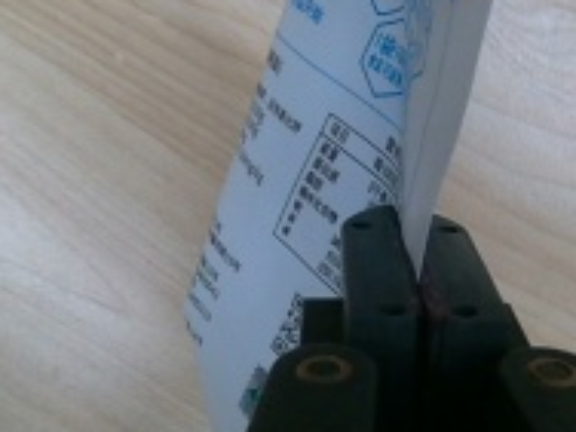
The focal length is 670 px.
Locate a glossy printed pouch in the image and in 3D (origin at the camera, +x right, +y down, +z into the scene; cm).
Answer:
(338, 151), at (1.0, -1.3, 13.2)

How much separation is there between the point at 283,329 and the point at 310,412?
0.264 ft

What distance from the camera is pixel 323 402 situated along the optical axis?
6.7 cm

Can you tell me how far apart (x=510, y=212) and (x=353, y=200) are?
0.10 meters

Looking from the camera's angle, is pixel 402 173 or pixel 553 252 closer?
pixel 402 173

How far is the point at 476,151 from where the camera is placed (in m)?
0.21

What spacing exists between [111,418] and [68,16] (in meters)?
0.12

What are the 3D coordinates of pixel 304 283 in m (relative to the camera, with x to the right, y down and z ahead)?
(0.004, 0.014, 0.140)

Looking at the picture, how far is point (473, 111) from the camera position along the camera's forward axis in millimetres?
213

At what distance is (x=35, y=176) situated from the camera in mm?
206

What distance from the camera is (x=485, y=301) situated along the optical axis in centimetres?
8.2

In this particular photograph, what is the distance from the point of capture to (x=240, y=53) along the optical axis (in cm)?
20.6

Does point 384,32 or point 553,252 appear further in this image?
point 553,252

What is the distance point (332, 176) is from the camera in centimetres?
13.4

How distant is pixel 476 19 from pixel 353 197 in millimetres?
50

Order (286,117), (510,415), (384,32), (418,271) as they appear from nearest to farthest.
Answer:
(510,415) < (418,271) < (384,32) < (286,117)

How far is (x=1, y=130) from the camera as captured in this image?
0.20m

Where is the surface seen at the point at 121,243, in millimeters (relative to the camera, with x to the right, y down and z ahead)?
(-51, 9, 209)
